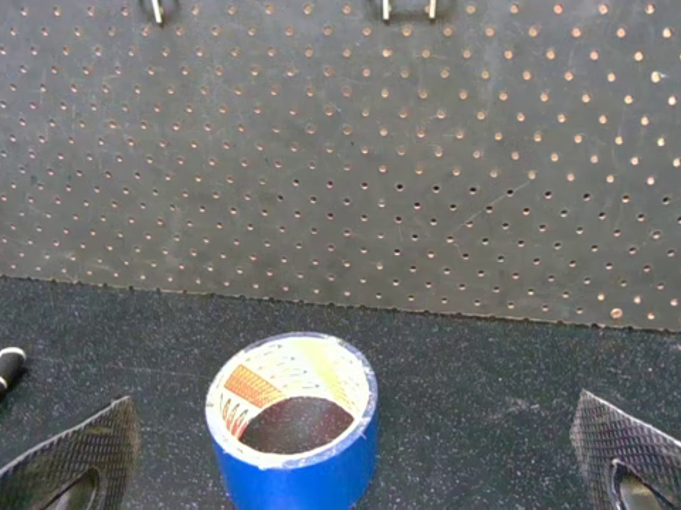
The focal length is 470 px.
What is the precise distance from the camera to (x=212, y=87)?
329 millimetres

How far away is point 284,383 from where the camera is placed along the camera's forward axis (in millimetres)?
293

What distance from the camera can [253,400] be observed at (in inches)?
11.11

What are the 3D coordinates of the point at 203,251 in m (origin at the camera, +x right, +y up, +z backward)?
(-0.112, 0.003, -0.387)

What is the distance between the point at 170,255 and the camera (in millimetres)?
395

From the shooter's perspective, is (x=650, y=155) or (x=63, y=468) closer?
(x=63, y=468)

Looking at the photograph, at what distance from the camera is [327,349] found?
0.273 m

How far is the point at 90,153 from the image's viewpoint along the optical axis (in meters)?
0.370

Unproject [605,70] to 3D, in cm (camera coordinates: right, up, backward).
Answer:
(16.1, 11.2, -27.6)

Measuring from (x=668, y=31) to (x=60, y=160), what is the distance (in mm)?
433

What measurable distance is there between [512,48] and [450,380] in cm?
21.5

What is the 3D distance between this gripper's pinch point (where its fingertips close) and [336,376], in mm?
188

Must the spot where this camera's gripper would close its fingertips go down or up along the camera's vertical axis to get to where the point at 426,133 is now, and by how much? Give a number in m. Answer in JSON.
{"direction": "up", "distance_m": 0.113}

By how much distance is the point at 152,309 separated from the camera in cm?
38.9

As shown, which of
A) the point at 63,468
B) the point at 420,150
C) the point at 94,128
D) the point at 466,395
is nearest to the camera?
the point at 63,468

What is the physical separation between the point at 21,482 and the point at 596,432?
0.098 m

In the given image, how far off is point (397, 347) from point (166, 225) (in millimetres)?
210

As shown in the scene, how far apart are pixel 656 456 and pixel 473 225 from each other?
27.1 cm

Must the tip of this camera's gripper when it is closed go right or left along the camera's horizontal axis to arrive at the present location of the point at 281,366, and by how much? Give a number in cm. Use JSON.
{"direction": "left", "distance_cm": 3.9}

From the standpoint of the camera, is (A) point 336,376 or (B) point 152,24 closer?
(A) point 336,376

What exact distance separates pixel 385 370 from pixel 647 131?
22.9cm

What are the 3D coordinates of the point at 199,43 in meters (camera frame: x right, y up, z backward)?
(-0.095, 0.143, -0.317)

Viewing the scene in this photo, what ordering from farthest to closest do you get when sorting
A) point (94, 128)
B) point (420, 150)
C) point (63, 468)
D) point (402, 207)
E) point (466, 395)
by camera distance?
point (94, 128), point (402, 207), point (420, 150), point (466, 395), point (63, 468)

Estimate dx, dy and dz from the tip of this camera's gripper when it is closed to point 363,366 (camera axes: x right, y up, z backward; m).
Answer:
(0.009, -0.029, -0.153)

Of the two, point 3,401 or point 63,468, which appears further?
point 3,401

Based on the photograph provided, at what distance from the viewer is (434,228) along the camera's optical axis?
341 millimetres

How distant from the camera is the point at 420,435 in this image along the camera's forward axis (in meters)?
0.272
